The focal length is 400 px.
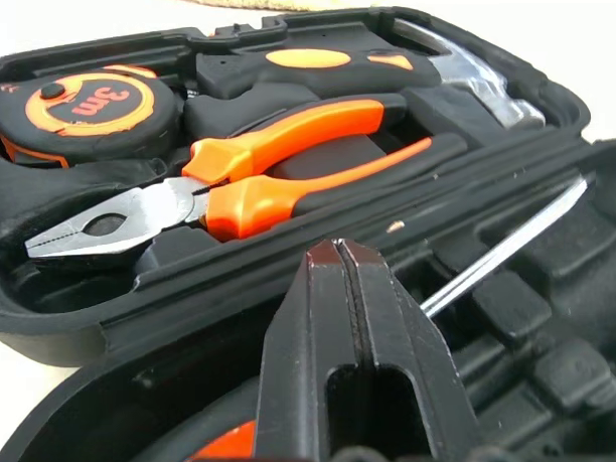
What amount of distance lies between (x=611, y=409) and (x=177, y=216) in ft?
0.40

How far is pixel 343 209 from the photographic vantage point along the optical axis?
0.383 feet

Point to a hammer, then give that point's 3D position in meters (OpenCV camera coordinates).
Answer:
[466, 62], at (0.081, -0.087, 0.203)

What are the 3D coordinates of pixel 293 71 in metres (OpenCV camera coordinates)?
(-0.006, -0.070, 0.174)

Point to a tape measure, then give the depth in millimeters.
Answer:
(81, 106), 143 millimeters

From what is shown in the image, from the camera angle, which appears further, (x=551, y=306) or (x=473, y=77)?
(x=473, y=77)

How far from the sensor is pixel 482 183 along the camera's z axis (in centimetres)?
13.1

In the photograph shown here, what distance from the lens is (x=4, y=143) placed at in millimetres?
135

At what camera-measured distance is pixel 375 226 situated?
0.12 m

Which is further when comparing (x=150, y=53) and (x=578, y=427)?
(x=150, y=53)

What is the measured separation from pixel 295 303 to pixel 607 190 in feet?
0.47

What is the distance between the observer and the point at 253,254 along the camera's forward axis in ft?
0.34

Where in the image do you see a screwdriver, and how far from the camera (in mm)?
[507,246], 125 mm

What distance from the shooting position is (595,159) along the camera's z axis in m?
0.15

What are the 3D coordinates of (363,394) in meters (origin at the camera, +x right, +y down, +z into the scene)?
(0.008, 0.025, 0.059)

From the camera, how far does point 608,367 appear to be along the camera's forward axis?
0.10 m

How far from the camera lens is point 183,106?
160mm

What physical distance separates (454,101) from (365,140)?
0.05 m

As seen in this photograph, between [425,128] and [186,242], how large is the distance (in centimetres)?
11.3

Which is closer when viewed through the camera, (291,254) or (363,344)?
(363,344)
